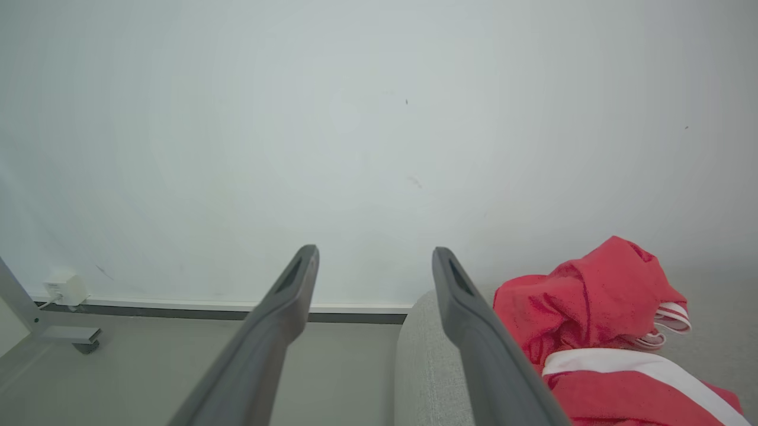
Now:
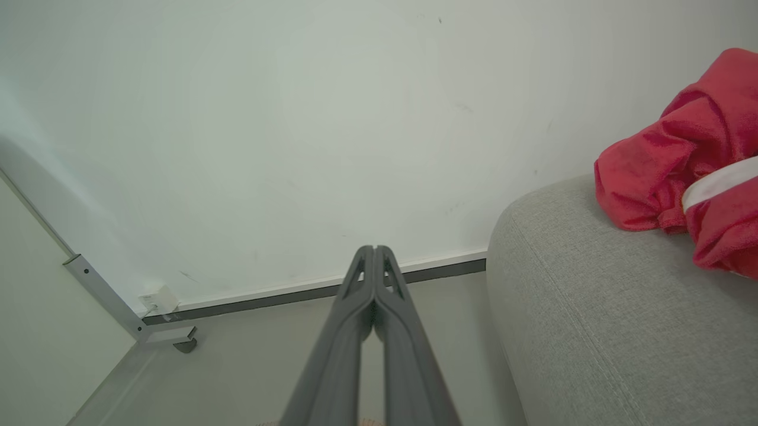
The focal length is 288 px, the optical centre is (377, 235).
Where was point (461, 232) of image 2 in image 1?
[393, 287]
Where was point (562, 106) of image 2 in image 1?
[500, 202]
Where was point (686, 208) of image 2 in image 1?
[543, 373]
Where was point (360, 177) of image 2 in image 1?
[306, 218]
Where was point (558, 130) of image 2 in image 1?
[493, 221]
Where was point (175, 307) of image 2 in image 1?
[83, 300]
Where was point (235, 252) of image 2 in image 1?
[160, 259]
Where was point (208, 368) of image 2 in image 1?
[105, 377]
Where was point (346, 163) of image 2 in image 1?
[294, 203]
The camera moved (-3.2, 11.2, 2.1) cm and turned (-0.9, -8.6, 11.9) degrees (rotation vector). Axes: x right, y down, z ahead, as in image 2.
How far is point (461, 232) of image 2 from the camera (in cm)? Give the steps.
Same point in image 1: (393, 287)
Lens distortion: small
With the camera's turn undone = (393, 287) rotated by (0.9, 8.6, -11.9) degrees = (447, 274)
Shift in y = 274 - 232 = 42 px
Pixels from centre = 274 - 235 = 39 px
Depth = (focal length · move down - pixels from centre · move ahead) / shift = (288 · 11.2 - 39 · 2.1) / 42 = (3225.6 - 81.9) / 42 = 3143.7 / 42 = 74.8 cm
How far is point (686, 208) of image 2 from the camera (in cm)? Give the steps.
Same point in image 1: (543, 373)
Lens distortion: too large to triangulate
Depth ≈ 23.0 cm
